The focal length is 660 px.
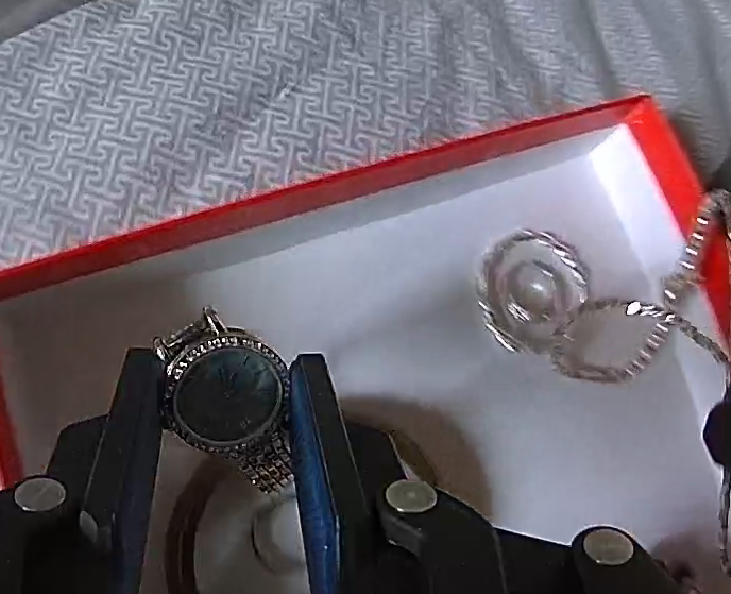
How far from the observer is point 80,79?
0.608 feet

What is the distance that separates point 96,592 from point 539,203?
180 millimetres

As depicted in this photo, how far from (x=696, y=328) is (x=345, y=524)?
168mm

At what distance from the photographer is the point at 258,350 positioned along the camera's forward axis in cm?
11.8

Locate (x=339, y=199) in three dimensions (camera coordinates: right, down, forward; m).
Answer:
(-0.006, -0.025, 0.165)

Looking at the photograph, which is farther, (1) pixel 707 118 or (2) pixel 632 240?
(1) pixel 707 118

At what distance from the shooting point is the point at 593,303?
20.7cm

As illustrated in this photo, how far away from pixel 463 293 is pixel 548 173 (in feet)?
0.18

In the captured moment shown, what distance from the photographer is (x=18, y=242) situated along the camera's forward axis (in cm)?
16.7

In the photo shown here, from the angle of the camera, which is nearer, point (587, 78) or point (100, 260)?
point (100, 260)

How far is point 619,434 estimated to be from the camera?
0.20 meters

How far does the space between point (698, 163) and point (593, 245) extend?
68 millimetres

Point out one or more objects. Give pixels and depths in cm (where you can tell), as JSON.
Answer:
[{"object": "red box", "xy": [301, 196], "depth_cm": 15.4}, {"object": "twisted silver setting", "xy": [530, 292], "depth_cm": 20.2}, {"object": "silver watch", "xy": [224, 401], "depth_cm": 11.6}, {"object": "silver chain", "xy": [679, 319]}]

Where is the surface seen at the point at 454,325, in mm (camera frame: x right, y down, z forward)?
(26, 9, 192)

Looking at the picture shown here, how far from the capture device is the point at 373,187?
0.549 ft

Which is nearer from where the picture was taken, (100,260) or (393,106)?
(100,260)

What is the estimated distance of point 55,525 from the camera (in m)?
0.07

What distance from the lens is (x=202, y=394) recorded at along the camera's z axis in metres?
0.12
